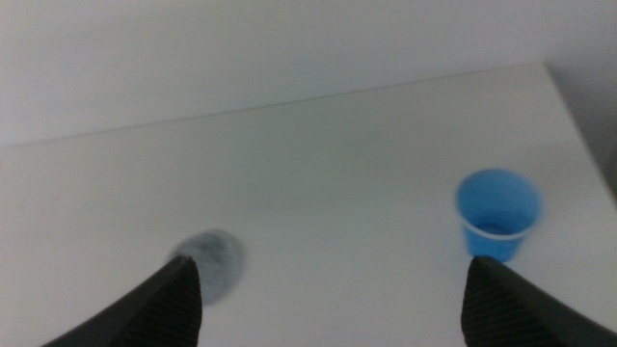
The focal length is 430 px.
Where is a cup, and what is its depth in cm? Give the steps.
Pixel: (498, 214)
Opposite edges: (460, 215), (540, 215)
Apparent span = 540 - 460 = 80 px
Actual span: about 7.0 cm
Distance from the camera = focal length * actual span / apparent span = 430 * 7.0 / 80 = 37.6 cm
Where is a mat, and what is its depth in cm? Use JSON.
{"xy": [213, 265], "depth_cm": 48.4}
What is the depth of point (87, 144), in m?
0.68
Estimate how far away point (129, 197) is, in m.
0.59
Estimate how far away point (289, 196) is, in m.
0.52
